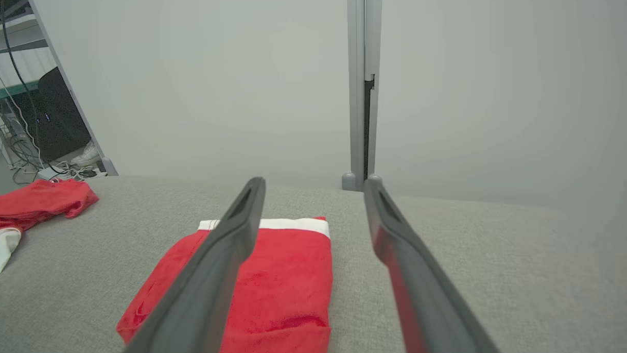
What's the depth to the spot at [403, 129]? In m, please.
0.587 metres
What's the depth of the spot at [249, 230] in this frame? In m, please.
0.083 metres
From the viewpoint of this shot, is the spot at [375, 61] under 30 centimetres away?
nope
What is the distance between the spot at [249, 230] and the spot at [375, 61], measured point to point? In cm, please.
54.8 centimetres
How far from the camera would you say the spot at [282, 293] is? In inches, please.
7.8 inches
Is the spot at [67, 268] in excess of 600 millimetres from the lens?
nope
